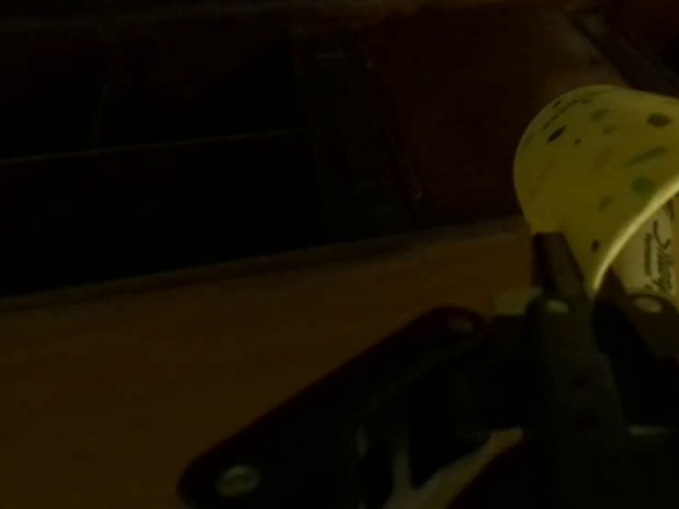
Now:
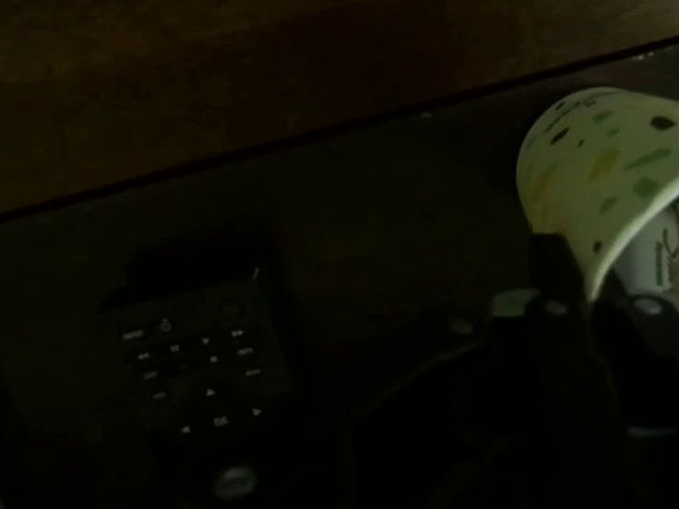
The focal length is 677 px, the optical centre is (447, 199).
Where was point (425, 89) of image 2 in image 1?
out of view
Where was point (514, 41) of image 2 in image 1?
out of view
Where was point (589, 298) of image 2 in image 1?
on the gripper
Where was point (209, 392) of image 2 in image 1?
out of view
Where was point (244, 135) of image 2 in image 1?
out of view
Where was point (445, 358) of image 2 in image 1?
on the gripper
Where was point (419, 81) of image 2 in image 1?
out of view
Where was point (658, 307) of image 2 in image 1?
on the gripper
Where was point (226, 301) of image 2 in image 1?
out of view
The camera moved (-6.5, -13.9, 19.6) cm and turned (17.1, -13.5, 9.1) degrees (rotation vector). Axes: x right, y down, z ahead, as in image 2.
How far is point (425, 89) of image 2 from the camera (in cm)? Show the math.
In image 1: out of view, so can't triangulate
Estimated depth ≈ 23.6 cm
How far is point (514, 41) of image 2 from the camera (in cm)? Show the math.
In image 1: out of view, so can't triangulate
Estimated depth ≈ 23.5 cm
